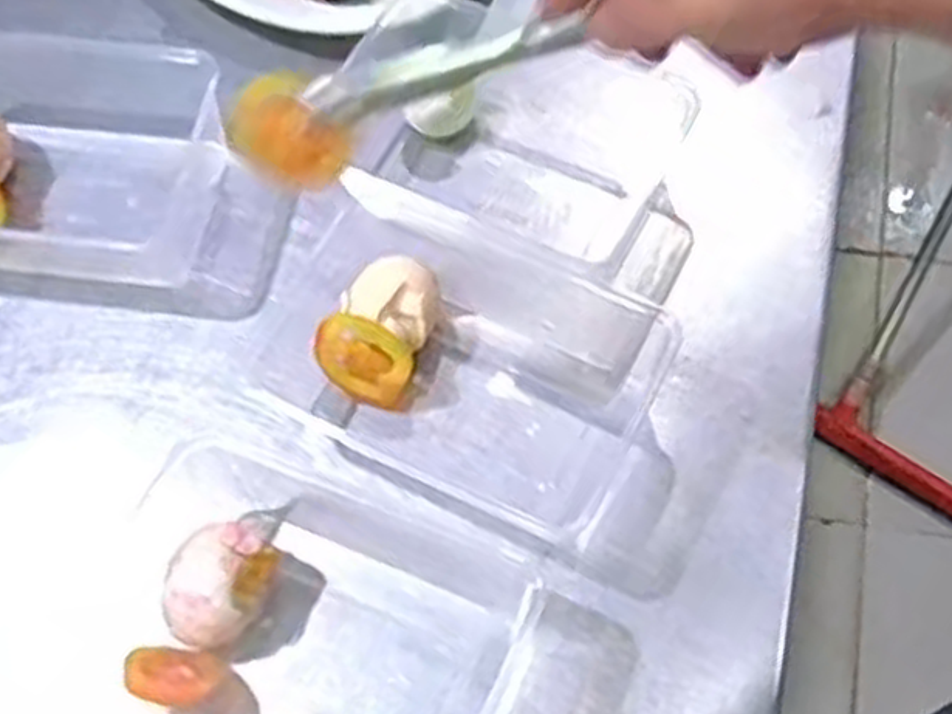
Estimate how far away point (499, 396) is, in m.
0.496
